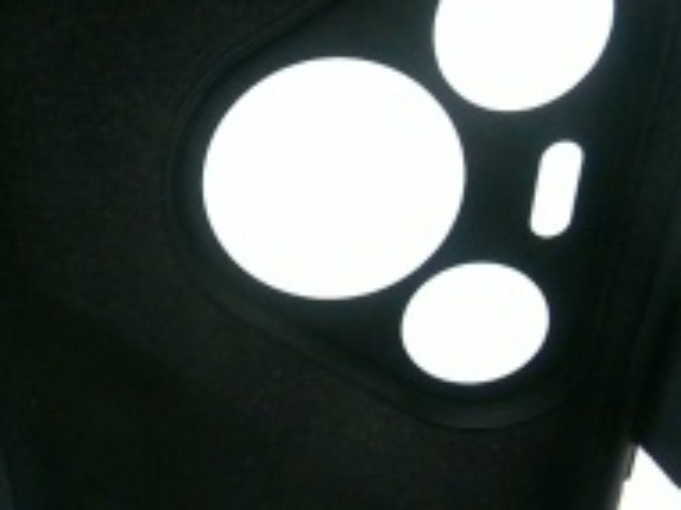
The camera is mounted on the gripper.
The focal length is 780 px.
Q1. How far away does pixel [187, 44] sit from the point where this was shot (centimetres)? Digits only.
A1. 7.6

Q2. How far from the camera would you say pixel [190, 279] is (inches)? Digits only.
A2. 3.3

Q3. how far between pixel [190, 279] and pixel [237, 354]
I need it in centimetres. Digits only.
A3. 1.1

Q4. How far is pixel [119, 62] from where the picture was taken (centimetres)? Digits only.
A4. 7.6

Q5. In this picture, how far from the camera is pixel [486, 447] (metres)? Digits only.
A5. 0.095

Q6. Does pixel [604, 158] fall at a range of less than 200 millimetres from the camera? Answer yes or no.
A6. yes

